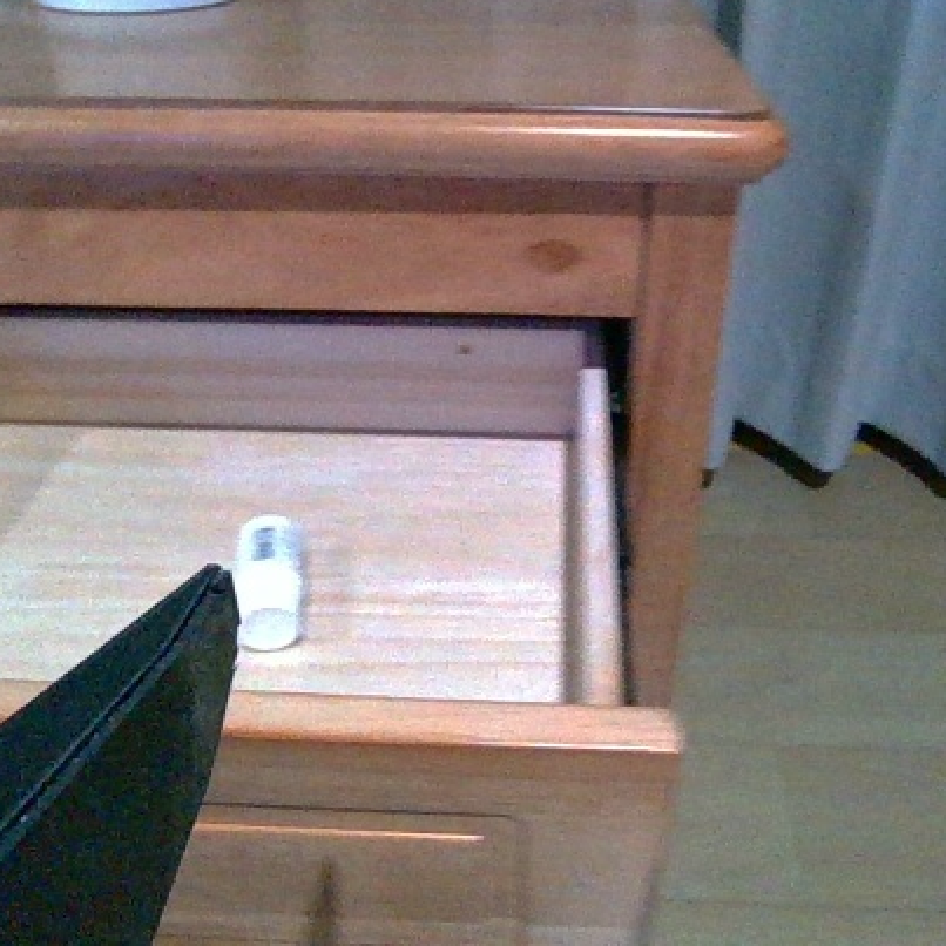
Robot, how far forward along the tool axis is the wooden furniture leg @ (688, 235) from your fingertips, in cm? 30.4 centimeters from the fingertips.
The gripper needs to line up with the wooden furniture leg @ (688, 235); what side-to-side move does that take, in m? I'd say 0.056 meters right.
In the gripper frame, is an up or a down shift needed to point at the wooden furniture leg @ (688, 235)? It's down.
